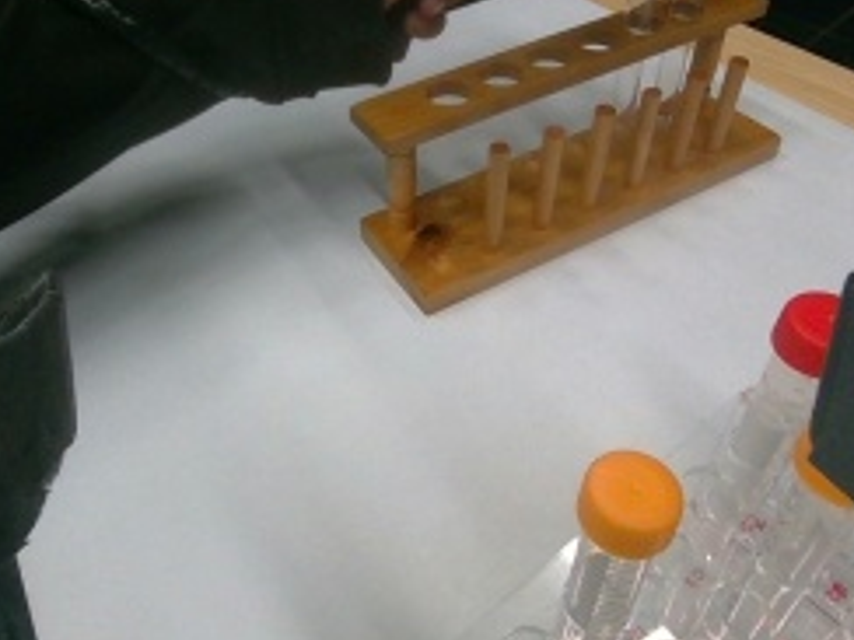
**Any idea how wide the orange cap at [628, 508] is? Roughly is fine.**
Best guess: 21 millimetres.

**How far is the orange cap at [628, 508] from where the picture was taken? Roughly is fine.**
159 millimetres.

